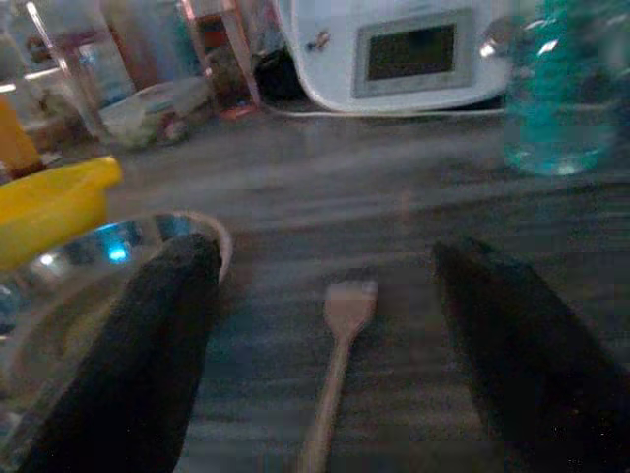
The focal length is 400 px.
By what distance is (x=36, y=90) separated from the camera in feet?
1.952

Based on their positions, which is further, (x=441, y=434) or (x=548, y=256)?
(x=548, y=256)

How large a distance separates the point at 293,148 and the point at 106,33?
1.184ft

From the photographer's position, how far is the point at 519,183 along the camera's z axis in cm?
27.0

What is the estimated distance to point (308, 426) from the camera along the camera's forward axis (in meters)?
0.152

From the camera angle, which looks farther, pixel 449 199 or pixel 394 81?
pixel 394 81

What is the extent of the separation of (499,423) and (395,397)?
0.089 meters

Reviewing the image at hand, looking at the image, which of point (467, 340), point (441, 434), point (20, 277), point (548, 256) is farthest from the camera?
point (20, 277)

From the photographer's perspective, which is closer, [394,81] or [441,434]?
[441,434]

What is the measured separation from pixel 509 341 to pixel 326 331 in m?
0.130

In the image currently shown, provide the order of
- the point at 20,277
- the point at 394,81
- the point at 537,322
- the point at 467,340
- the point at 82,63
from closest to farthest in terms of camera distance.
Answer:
the point at 537,322, the point at 467,340, the point at 20,277, the point at 394,81, the point at 82,63

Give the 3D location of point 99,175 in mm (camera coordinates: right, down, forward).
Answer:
(-166, -41, 312)

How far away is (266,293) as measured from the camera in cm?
22.5

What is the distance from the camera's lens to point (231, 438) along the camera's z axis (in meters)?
0.155

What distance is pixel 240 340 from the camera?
0.199 m

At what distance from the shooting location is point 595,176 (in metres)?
0.257

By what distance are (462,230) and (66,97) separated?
2.108ft

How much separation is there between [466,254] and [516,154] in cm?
23.3

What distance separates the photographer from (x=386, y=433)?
14.4cm

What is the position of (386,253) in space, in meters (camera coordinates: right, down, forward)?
(0.042, 0.014, 0.234)

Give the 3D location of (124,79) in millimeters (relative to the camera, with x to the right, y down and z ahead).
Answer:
(-283, -224, 600)

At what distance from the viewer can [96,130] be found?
62.4cm

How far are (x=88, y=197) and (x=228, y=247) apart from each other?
138mm
